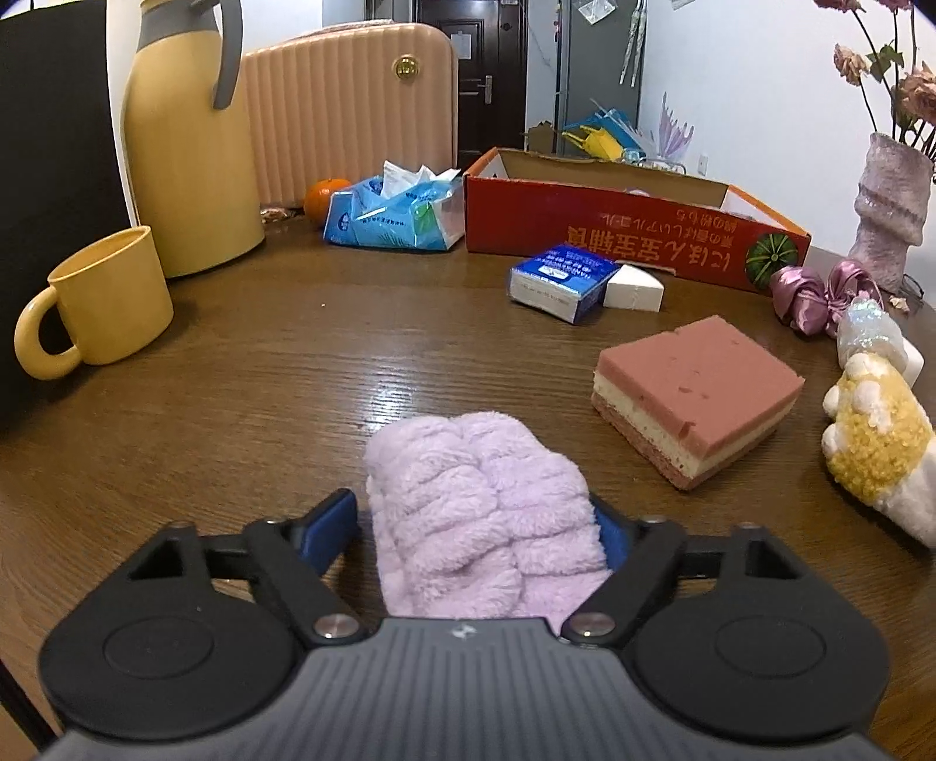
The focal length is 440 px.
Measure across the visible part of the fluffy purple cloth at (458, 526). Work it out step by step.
Physical span ≈ 6.2 cm
Edge pixels: (372, 533), (597, 517)
Span in the image = √((597 − 372)² + (533 − 517)²) = 226 px
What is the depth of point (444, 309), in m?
0.289
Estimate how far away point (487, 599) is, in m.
0.095
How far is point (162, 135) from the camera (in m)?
0.268
